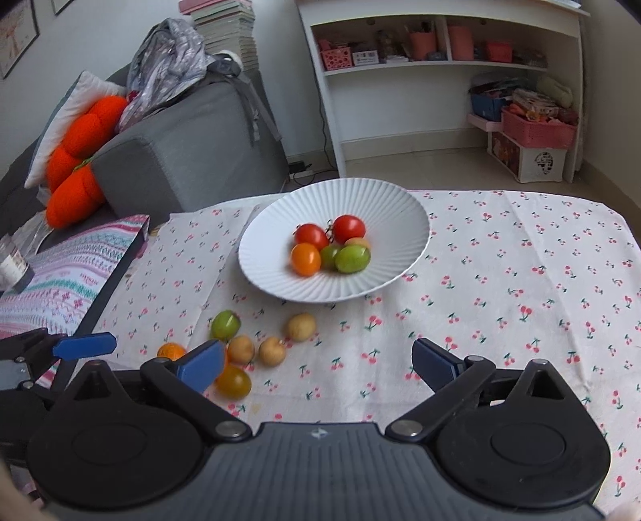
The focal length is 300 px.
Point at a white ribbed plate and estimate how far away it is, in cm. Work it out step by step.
Location: (397, 223)
Endpoints: (239, 260), (429, 221)
Span in the image = sqrt((429 - 239)**2 + (260 - 221)**2) = 194 px
Actual span ~ 20.6 cm
Depth = focal length * actual span / span in the image = 300 * 20.6 / 194 = 31.9 cm
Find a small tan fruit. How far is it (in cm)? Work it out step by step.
Location: (272, 351)
Endpoints: (262, 362), (282, 342)
Span in the image = sqrt((282 - 262)**2 + (362 - 342)**2) = 28 px
Actual span ~ 2.5 cm
Depth = focal length * actual span / span in the image = 300 * 2.5 / 28 = 26.8 cm
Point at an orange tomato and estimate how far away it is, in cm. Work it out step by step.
Location: (305, 257)
Endpoints: (305, 243), (305, 276)
Span in the image = 276 - 243 = 33 px
Actual span ~ 3.4 cm
Depth = focal length * actual span / span in the image = 300 * 3.4 / 33 = 30.9 cm
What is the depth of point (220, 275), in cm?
37.2
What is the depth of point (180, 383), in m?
0.07
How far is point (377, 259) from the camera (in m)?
0.30
